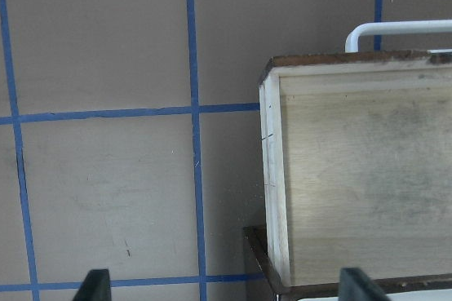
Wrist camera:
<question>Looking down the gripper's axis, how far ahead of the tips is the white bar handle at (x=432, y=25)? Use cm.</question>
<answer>24.0 cm</answer>
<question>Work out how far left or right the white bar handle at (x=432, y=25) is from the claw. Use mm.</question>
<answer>207 mm to the right</answer>
